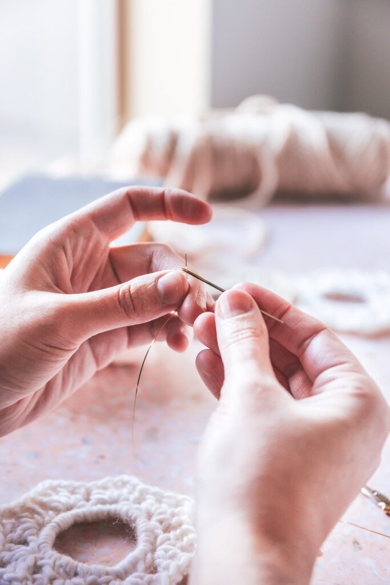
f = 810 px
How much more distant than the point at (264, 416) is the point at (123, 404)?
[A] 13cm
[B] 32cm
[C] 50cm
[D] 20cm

A

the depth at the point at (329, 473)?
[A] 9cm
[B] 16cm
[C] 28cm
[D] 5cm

C

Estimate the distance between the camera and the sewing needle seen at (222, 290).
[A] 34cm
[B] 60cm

A

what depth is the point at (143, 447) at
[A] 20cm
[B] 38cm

B

